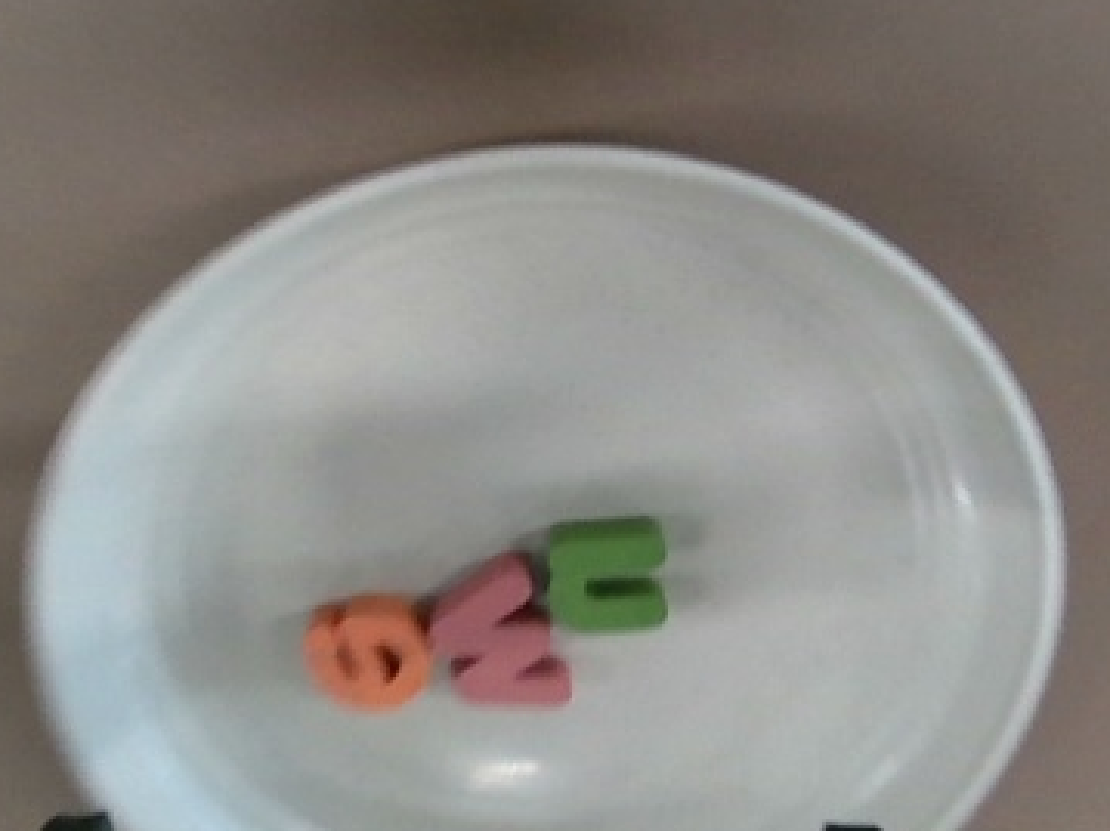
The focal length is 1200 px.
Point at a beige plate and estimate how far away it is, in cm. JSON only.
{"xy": [858, 378], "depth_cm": 23.0}
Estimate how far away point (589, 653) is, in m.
0.262
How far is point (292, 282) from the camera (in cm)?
21.6
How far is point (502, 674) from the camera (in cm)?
25.6
